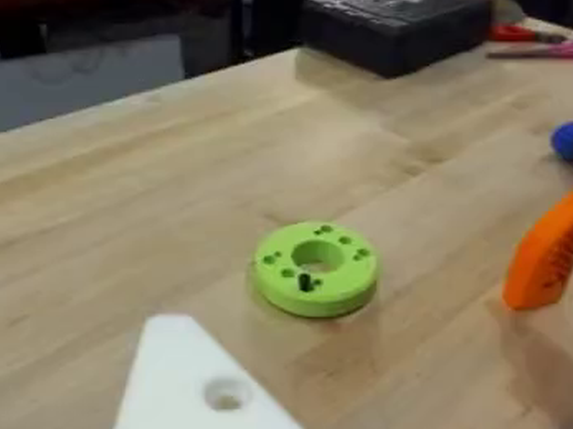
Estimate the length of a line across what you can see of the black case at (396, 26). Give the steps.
True span ≈ 25.2 cm
Edges: (313, 45), (490, 5)
Apparent span = sqrt((490 - 313)^2 + (45 - 5)^2) = 181 px
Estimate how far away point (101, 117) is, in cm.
62.7
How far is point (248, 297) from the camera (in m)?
0.421
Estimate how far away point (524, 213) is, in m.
0.526
